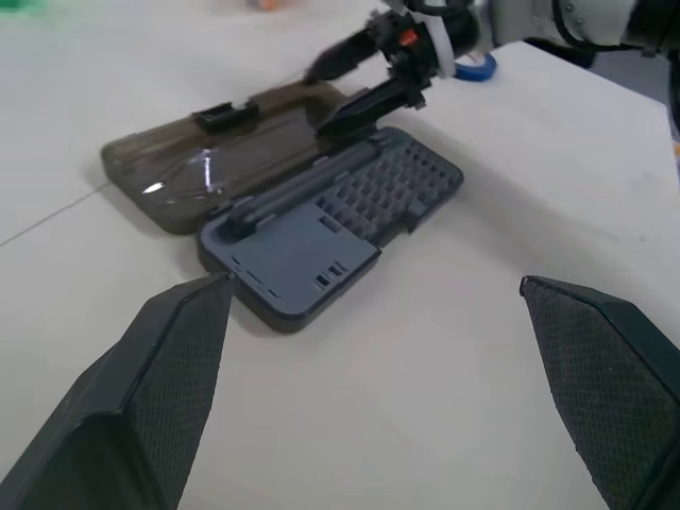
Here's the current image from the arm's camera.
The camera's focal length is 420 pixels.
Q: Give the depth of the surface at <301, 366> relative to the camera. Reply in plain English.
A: Seen from the camera, the surface at <301, 366> lies at a depth of 8.3 inches.
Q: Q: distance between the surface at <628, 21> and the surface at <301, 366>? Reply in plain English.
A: Taking depth into account, the surface at <628, 21> and the surface at <301, 366> are 11.4 inches apart.
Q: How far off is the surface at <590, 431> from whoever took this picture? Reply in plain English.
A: The camera sees the surface at <590, 431> at a depth of 3.0 inches.
